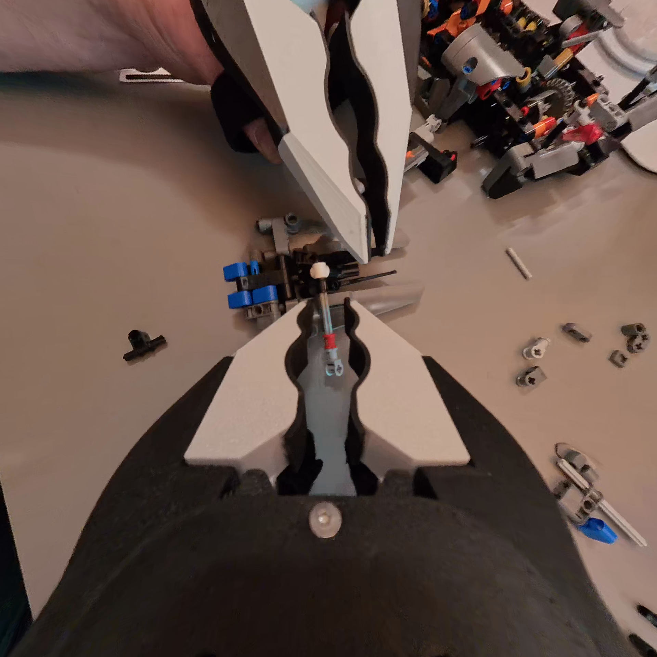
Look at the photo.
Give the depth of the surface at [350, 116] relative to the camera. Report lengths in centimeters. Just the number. 18.5
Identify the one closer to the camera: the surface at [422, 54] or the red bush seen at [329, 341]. red bush seen at [329, 341]
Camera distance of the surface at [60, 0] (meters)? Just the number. 0.142
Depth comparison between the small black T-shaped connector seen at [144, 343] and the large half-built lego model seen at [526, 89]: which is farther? large half-built lego model
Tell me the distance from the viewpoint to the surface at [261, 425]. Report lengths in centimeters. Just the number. 7.1
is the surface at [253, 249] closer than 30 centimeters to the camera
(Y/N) Y
